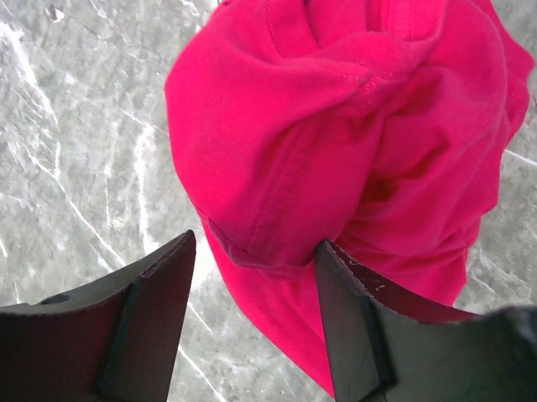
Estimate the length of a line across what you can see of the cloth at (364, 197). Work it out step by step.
Real span ≈ 16.3 cm
Opposite edges: (190, 197), (497, 197)
Span in the image = 497 − 190 = 307 px
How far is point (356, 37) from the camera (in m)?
0.132
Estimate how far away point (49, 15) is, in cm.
24.4
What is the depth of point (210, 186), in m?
0.160
